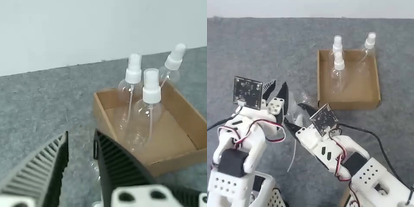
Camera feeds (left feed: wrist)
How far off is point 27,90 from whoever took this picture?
About 37.7 cm
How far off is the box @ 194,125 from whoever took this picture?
About 31.9 cm
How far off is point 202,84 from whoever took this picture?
About 41.2 cm
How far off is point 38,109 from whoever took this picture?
About 34.2 cm
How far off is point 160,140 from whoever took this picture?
About 32.3 cm
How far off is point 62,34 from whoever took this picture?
About 43.8 cm
